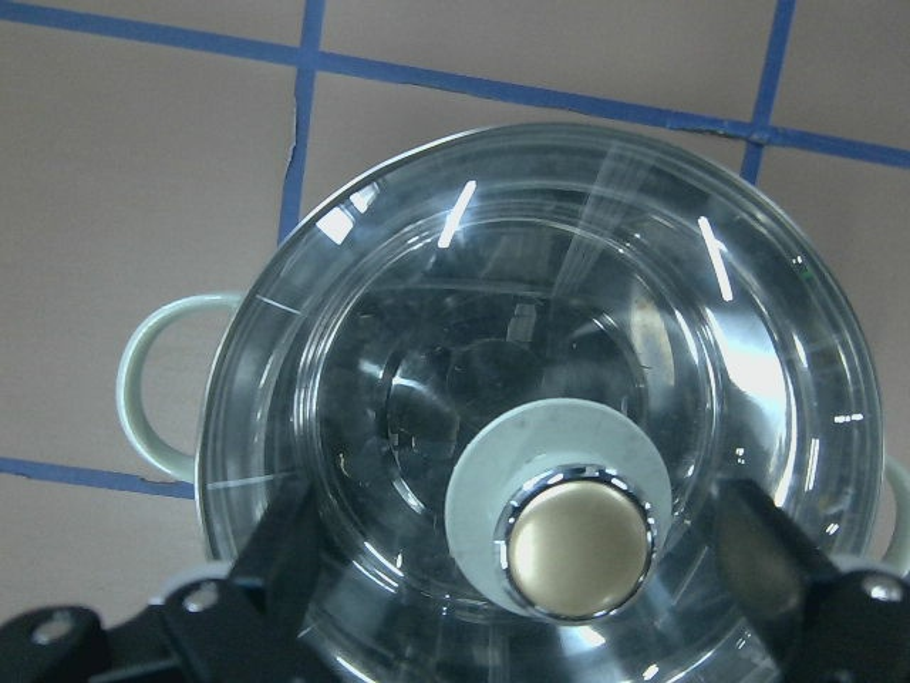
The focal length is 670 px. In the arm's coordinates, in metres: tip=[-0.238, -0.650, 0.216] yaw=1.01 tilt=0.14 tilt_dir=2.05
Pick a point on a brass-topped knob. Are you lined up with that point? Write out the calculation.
Brass-topped knob: pixel (576, 534)
Where the gripper would land: (504, 472)
Gap right in the image ≈ 0.017 m
Gap up in the image ≈ -0.013 m
Image right, in the arm's axes = (cos(yaw), sin(yaw)) = (cos(1.01), sin(1.01)) = (0.532, 0.847)
Image up, in the arm's axes = (-sin(yaw), cos(yaw)) = (-0.847, 0.532)
Move = gap right × image right + gap up × image up = 0.017 × (0.532, 0.847) + (-0.013) × (-0.847, 0.532) = (0.020, 0.007) m
Target = tip + move = (-0.238, -0.650) + (0.020, 0.007) = (-0.218, -0.643) m
Length of the move = √(0.020² + 0.007²) = 0.021 m
Lined up (within 0.02 m)? 0.021 ≥ 0.02, so no
